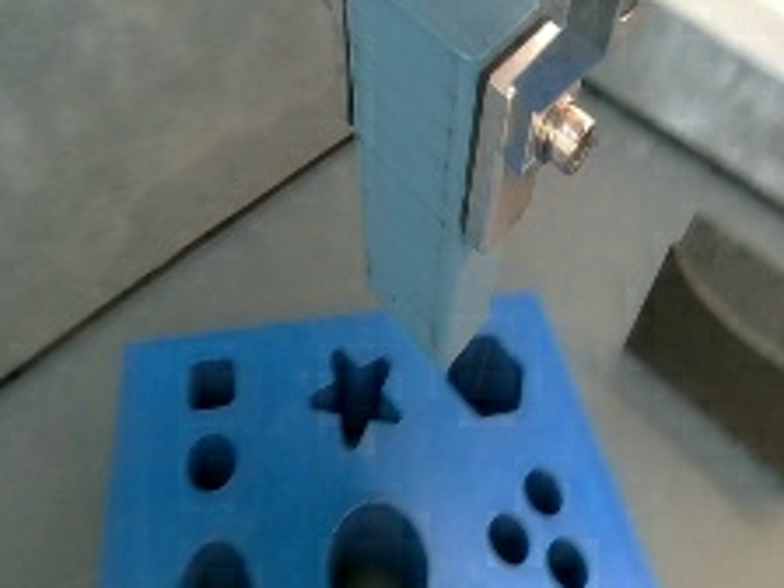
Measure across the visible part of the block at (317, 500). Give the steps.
Actual size ≈ 22.9 cm
Endpoints: (110, 500), (617, 500)
Size in pixels = 617 - 110 = 507 px
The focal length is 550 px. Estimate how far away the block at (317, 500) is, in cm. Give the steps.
Depth = focal length · actual size / size in pixels = 550 · 22.9 / 507 = 24.8 cm
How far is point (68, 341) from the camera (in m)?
0.34
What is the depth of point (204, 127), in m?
0.39
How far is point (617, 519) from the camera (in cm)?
25.3
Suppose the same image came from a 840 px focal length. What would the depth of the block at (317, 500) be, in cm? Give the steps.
Depth = focal length · actual size / size in pixels = 840 · 22.9 / 507 = 37.9 cm
